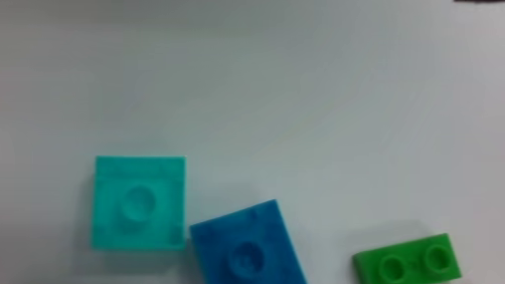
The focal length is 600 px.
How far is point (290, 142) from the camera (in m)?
0.224
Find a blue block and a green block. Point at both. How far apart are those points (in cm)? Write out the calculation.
Blue block: pixel (250, 264), depth ≈ 20.2 cm
Green block: pixel (420, 263), depth ≈ 20.5 cm
Offset in the image plane ≈ 5.7 cm
Depth offset = 20.5 − 20.2 = 0.3 cm
Distance = √(offset in the image plane² + depth offset²) = √(5.7² + 0.3²) = 5.7 cm
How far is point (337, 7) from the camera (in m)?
0.240
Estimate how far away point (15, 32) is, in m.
0.235
